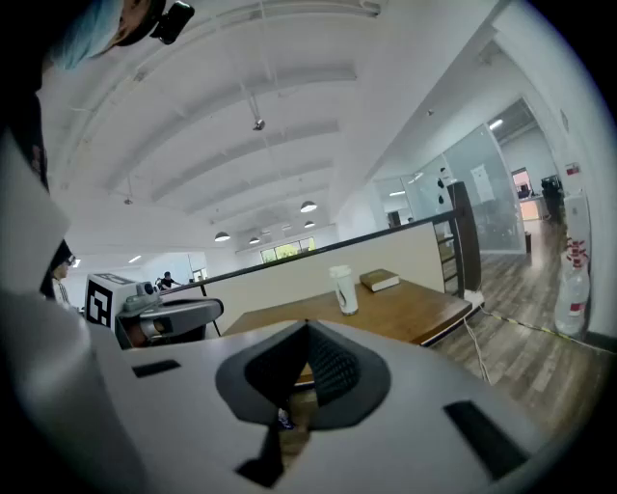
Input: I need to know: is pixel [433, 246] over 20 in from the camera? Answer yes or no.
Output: Yes
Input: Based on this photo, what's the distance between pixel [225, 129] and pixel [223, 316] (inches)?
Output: Roughly 122.4 in in a straight line.
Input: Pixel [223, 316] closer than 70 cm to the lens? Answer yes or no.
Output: No
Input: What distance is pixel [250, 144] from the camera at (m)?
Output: 2.673 m from the camera.
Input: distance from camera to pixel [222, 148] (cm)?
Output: 247.3 cm, roughly.
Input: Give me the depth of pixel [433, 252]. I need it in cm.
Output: Somewhere near 90.5 cm.
